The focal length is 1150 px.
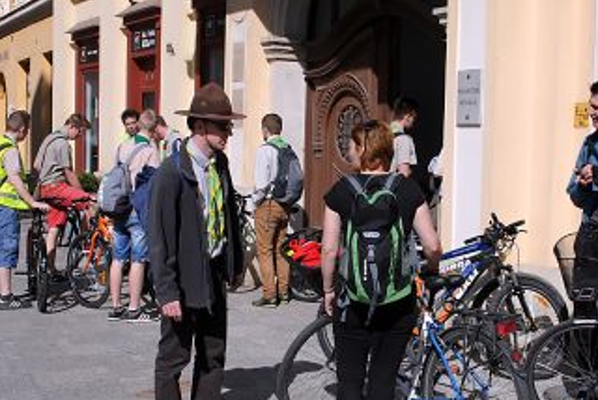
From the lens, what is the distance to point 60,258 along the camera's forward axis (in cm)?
1257

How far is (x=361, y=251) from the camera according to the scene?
533 centimetres

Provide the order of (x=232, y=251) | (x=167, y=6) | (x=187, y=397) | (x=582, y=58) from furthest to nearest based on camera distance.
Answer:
1. (x=167, y=6)
2. (x=582, y=58)
3. (x=187, y=397)
4. (x=232, y=251)

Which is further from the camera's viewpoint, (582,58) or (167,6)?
(167,6)

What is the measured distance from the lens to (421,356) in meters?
5.88

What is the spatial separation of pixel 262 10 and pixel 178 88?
3.01 meters

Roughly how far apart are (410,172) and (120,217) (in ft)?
8.67

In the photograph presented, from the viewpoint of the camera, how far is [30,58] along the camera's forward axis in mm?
27275

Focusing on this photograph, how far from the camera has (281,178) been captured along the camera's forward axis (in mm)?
11285

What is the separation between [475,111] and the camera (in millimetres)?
9095

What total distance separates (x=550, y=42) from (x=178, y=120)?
26.7 ft

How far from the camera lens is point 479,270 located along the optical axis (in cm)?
751

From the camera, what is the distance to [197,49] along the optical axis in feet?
52.4

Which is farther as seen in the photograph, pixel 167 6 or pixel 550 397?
pixel 167 6

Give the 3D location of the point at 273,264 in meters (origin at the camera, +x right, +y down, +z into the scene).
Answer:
(-0.25, 0.64, 11.36)

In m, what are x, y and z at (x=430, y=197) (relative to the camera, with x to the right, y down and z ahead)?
(1.25, -0.03, 10.95)

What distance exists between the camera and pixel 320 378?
6.77m

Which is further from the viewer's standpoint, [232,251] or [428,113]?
[428,113]

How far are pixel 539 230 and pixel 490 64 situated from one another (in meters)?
1.36

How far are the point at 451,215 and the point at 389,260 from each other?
13.5 feet

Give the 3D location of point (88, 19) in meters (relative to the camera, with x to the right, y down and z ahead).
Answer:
(-3.76, -3.23, 21.01)

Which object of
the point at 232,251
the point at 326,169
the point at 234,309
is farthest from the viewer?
the point at 326,169

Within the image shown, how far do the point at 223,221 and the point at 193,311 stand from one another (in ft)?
1.70
